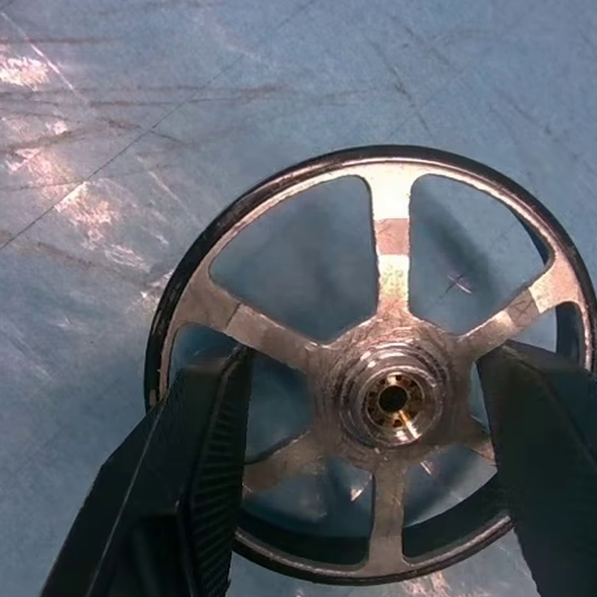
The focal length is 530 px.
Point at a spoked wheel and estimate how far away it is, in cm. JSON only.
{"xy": [387, 384], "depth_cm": 9.2}
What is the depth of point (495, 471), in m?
0.119
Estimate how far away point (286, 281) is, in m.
0.121
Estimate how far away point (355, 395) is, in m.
0.093
